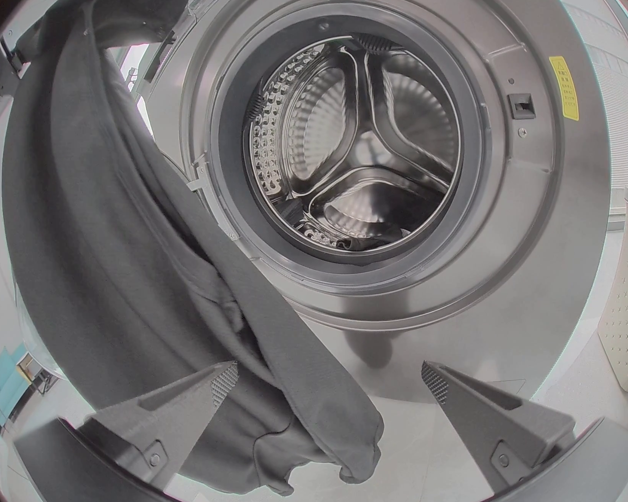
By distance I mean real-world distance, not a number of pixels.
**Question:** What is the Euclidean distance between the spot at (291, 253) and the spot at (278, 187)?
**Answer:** about 315 millimeters

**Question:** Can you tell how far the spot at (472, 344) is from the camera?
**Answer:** about 197 millimeters

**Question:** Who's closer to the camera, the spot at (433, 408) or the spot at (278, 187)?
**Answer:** the spot at (433, 408)

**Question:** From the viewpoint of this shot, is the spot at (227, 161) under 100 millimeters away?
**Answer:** no

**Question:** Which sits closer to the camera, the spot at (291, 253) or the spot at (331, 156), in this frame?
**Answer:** the spot at (291, 253)

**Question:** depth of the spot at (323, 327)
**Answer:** about 312 millimeters

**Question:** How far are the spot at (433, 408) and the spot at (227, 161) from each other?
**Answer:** about 563 millimeters

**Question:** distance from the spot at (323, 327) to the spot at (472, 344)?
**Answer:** about 225 millimeters

